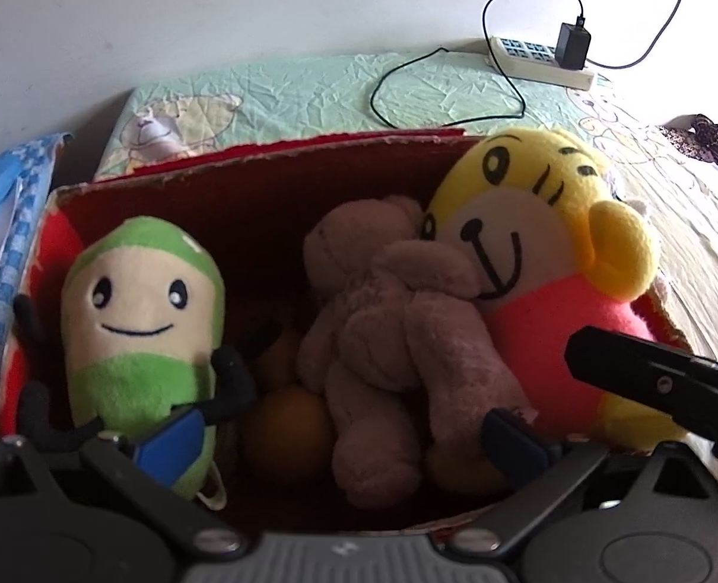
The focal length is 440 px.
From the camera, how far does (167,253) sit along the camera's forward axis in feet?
0.56

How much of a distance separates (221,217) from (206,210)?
0.034 feet

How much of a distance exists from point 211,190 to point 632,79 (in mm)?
865

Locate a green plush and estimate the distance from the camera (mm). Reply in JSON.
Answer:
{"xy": [139, 319], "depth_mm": 154}

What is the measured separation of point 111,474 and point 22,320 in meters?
0.12

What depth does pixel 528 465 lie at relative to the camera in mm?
99

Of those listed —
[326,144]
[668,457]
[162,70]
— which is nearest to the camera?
[668,457]

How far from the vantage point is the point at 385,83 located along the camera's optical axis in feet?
1.73

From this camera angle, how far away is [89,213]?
207 millimetres

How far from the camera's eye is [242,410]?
0.16 meters

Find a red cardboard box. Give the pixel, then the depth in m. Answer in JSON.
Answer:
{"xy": [240, 171], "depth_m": 0.216}

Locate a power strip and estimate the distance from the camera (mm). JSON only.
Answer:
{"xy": [537, 59], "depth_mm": 554}

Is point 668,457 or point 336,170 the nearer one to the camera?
point 668,457

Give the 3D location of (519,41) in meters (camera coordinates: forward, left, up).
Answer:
(0.587, -0.255, 0.397)

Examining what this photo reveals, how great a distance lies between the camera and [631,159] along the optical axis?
1.527 ft

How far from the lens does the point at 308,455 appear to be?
198 mm

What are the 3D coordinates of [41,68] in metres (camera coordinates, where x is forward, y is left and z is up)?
(0.456, 0.457, 0.329)

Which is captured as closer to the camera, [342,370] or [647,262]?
[647,262]

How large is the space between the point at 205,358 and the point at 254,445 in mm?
61

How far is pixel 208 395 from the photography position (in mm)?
164

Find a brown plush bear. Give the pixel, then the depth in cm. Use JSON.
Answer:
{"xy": [388, 337], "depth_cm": 18.3}
